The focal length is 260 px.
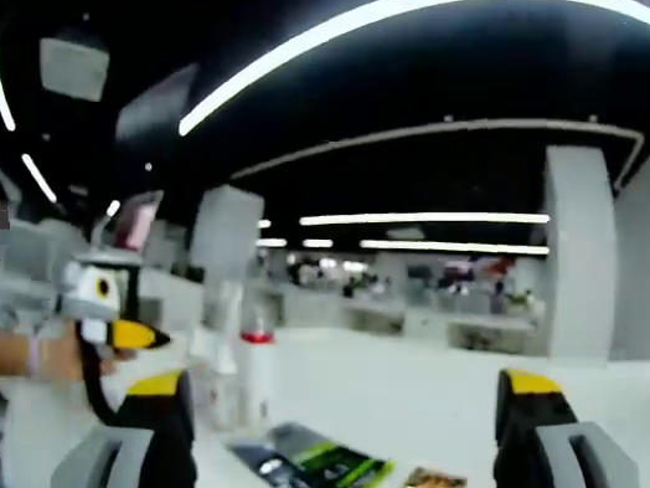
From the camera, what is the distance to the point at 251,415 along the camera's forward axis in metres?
0.28

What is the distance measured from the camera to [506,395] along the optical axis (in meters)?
0.07

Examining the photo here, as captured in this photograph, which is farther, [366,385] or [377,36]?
[377,36]

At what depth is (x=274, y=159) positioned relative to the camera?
390.4cm

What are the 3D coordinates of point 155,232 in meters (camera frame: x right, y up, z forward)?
(-3.436, 0.275, 4.555)

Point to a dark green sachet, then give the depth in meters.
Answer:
(316,466), 0.209 meters

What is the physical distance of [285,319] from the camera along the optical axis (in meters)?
3.19

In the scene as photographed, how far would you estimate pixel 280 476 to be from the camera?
18.5 cm

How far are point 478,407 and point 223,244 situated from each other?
15.481 feet

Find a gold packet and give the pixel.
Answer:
[433, 487]

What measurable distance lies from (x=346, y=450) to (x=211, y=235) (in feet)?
15.74

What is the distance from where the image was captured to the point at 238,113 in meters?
3.01

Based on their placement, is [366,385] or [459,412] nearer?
[459,412]

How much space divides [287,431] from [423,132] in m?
2.94

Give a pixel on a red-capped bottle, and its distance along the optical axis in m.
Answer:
(257,373), 0.294 m

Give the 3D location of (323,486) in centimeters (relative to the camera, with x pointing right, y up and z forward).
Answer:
(-0.8, -23.3, 17.5)

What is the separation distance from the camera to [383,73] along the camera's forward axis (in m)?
2.11

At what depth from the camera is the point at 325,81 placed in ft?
7.72

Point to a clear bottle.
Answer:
(220, 383)

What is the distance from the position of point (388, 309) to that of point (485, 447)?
7.805 ft

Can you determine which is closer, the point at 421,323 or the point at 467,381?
the point at 467,381
